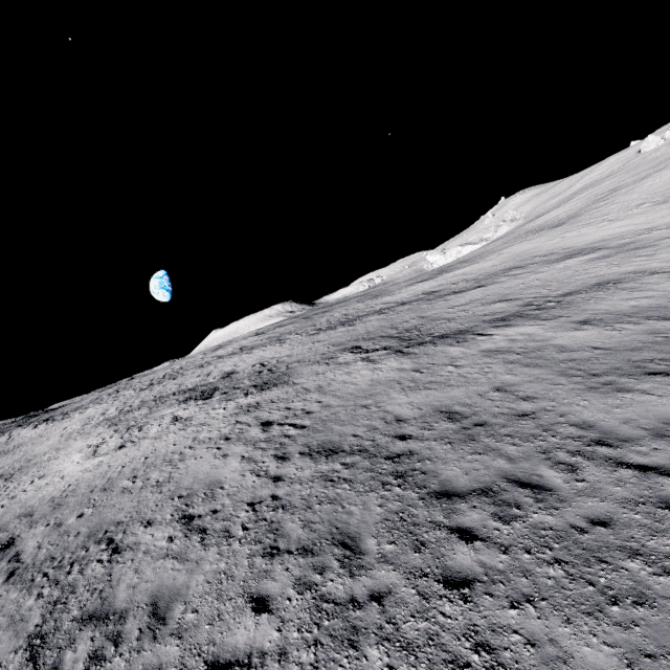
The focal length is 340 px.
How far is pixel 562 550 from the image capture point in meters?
5.66

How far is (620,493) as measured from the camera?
6410 millimetres

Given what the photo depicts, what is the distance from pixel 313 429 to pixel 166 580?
644 centimetres

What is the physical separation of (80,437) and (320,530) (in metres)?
31.6

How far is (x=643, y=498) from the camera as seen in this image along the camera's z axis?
6.17 metres

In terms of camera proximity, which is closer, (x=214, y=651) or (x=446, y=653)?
(x=446, y=653)

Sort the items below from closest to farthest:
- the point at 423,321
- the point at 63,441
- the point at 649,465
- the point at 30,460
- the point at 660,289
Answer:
the point at 649,465
the point at 660,289
the point at 423,321
the point at 30,460
the point at 63,441

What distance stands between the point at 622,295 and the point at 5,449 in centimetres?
5865

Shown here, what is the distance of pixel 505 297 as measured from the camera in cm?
2453

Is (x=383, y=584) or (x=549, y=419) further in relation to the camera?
(x=549, y=419)

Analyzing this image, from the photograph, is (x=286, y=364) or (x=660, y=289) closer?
(x=660, y=289)

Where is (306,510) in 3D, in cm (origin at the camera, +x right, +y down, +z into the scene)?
(-74, 448, 855)

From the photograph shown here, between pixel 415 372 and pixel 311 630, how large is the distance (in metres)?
11.5

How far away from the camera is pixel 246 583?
6.93 m

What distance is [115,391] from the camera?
57.9m

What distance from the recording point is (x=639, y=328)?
43.8 feet

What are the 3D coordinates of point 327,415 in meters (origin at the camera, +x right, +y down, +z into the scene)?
(-0.33, 3.35, 14.03)

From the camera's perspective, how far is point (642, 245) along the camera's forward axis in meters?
25.8

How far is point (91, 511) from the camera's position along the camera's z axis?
41.3 feet

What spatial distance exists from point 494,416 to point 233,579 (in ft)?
26.7

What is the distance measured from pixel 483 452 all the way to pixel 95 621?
379 inches

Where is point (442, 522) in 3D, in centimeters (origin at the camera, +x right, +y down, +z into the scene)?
(222, 389, 693)

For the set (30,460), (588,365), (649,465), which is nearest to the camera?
(649,465)
